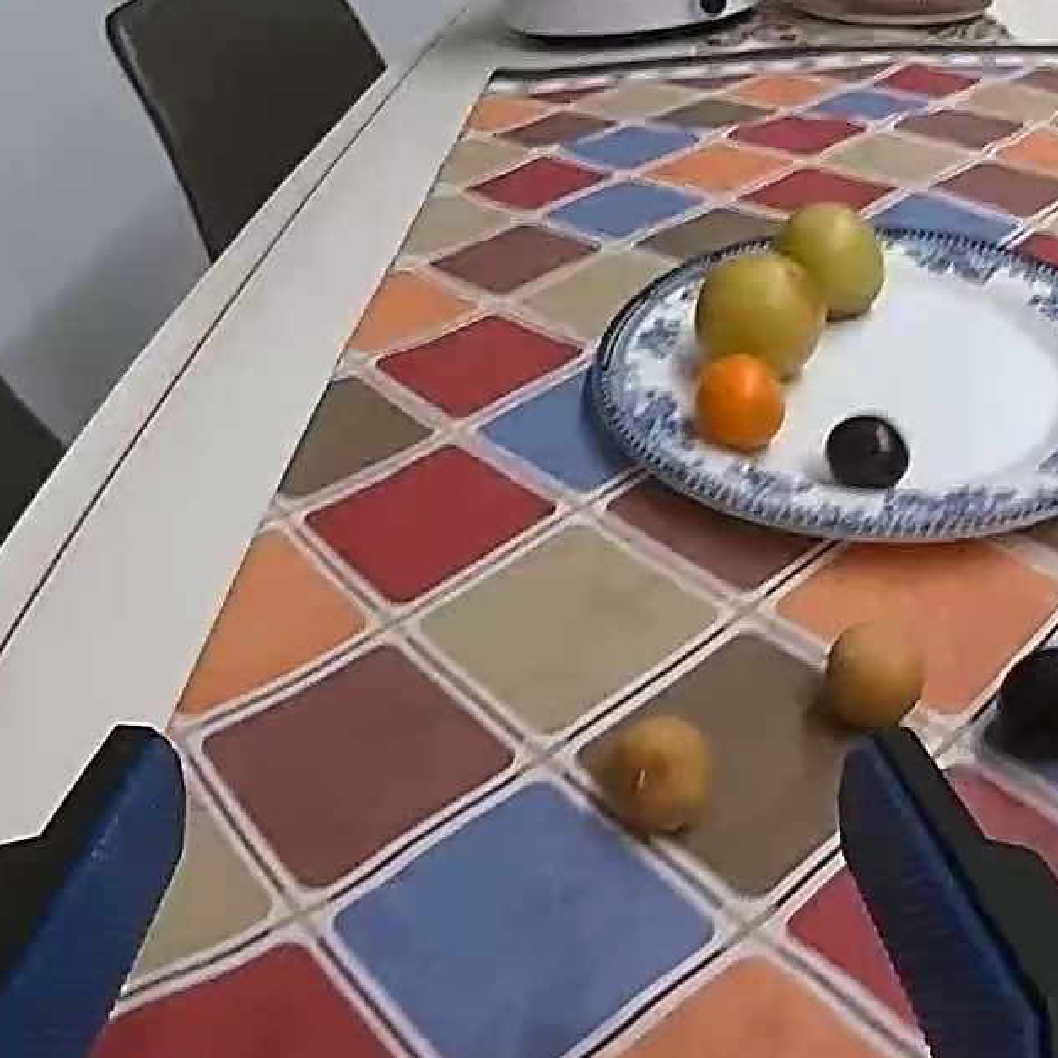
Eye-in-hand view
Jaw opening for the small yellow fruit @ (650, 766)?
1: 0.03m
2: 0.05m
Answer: 1
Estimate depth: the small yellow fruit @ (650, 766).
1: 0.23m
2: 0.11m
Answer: 1
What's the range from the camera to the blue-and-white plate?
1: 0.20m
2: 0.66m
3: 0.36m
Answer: 3
